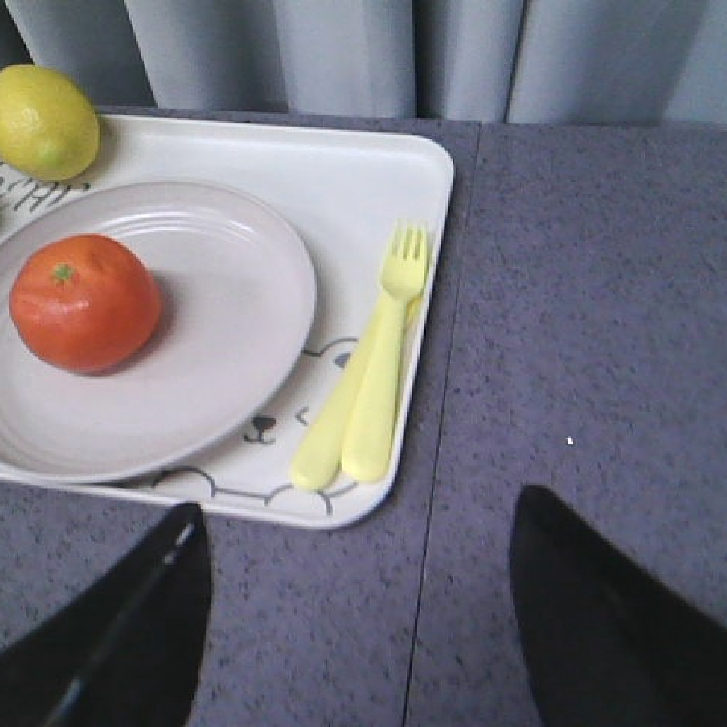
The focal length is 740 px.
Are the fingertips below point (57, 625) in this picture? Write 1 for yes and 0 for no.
0
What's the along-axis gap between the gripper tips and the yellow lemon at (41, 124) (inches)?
roughly 14.1in
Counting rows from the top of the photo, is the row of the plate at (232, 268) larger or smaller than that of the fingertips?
smaller
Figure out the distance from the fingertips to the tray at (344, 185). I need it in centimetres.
roughly 37.1cm
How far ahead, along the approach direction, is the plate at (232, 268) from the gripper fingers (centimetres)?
roughly 32.0cm
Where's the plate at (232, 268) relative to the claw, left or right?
left
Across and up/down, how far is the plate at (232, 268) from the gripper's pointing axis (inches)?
left by 3.0in, down by 1.5in
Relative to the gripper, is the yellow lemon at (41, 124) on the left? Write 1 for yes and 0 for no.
1
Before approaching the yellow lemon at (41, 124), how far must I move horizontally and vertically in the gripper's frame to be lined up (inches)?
left by 7.4in, up by 1.5in
